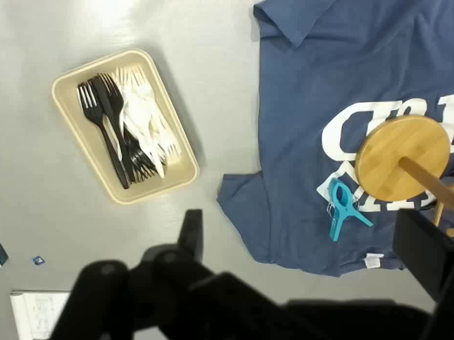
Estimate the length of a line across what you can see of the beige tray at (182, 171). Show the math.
Actual size ~ 22.6 cm
Edges: (94, 61), (154, 194)
Size in pixels = sqrt((154 - 94)**2 + (194 - 61)**2) = 146 px
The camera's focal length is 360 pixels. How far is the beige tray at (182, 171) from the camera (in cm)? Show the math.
Distance from the camera = focal length * actual size / size in pixels = 360 * 22.6 / 146 = 55.7 cm
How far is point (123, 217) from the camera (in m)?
0.669
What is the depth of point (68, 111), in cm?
53.8
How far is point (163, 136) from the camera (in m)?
0.583
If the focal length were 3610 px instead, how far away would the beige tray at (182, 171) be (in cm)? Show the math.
Distance from the camera = focal length * actual size / size in pixels = 3610 * 22.6 / 146 = 558.8 cm
